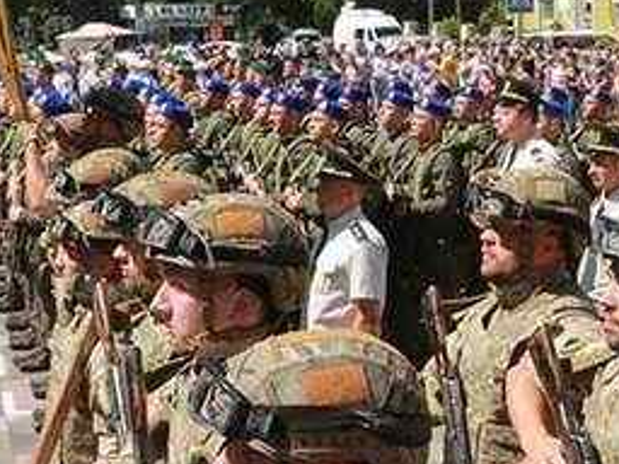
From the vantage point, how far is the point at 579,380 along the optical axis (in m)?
4.40

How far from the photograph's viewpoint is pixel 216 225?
4.29m

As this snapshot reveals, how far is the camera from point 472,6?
77530 millimetres

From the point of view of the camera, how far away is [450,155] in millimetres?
11898

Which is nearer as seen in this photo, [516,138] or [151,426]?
[151,426]

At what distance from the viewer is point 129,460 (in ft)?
12.1

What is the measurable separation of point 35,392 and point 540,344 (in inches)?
267

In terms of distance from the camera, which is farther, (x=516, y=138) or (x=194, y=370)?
(x=516, y=138)

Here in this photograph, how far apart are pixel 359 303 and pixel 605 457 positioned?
2.57 metres

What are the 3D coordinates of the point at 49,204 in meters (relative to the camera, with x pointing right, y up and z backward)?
(-1.60, 0.17, -9.33)

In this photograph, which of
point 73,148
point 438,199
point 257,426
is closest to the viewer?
point 257,426

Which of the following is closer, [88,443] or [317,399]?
[317,399]

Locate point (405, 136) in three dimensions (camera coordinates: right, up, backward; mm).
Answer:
(803, 803, -12720)

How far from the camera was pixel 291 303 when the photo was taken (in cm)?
440

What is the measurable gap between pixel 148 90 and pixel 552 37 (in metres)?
31.4

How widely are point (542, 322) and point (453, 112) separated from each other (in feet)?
27.4

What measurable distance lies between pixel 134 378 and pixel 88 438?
93.9 inches

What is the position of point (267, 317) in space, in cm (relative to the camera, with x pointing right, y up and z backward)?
(-12, -25, -437)

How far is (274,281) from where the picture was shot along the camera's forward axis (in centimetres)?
434

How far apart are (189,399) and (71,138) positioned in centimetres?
623

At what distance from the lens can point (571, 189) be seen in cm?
500

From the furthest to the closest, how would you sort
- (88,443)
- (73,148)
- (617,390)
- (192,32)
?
(192,32) → (73,148) → (88,443) → (617,390)

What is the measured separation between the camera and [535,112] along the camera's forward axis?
10.2m
